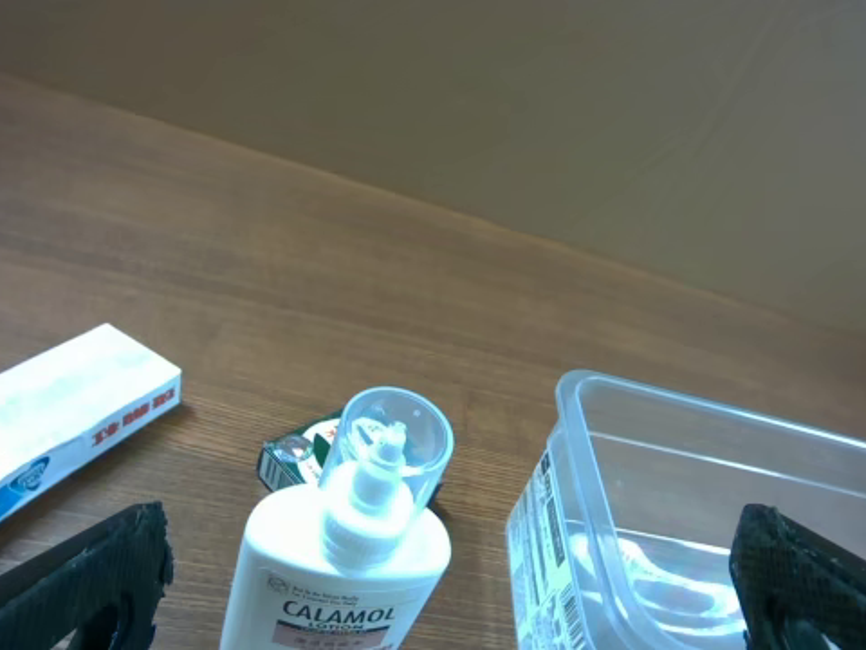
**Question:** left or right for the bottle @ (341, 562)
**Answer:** left

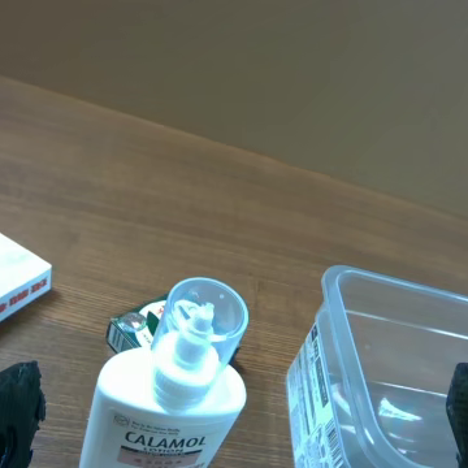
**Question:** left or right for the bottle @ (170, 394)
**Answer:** left

